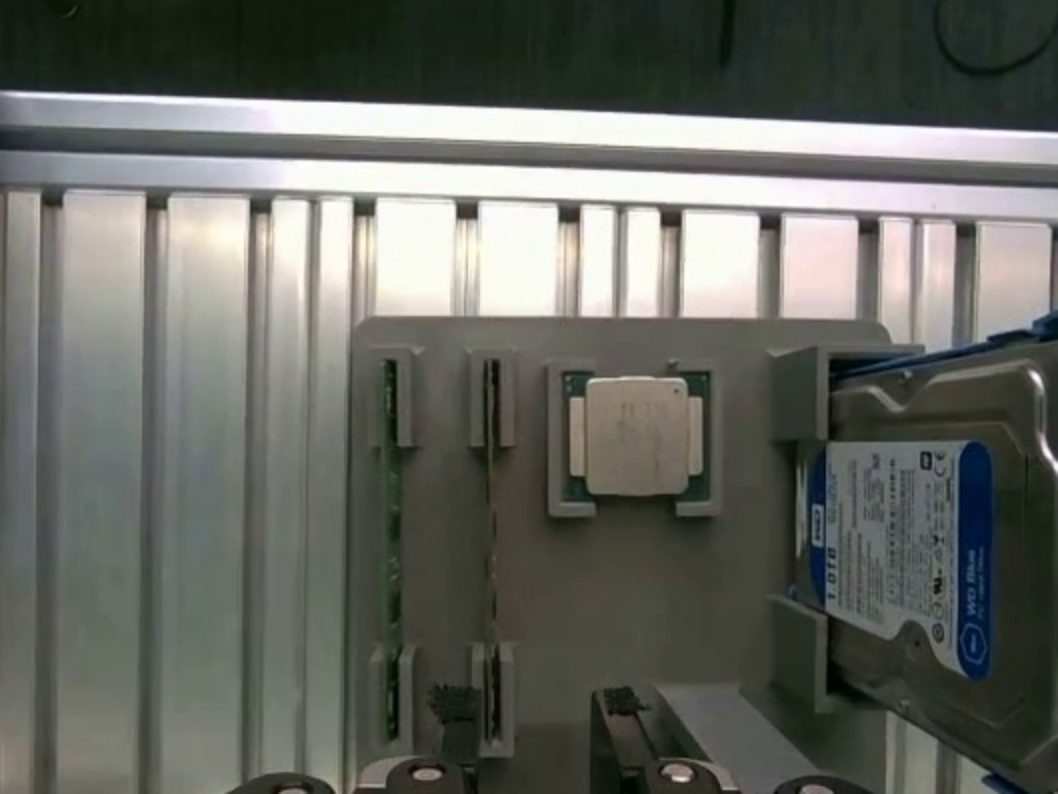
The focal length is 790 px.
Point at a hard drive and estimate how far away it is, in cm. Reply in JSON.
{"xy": [971, 513], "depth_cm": 19.3}
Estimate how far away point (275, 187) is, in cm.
30.2
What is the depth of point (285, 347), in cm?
30.5
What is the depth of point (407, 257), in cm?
30.5
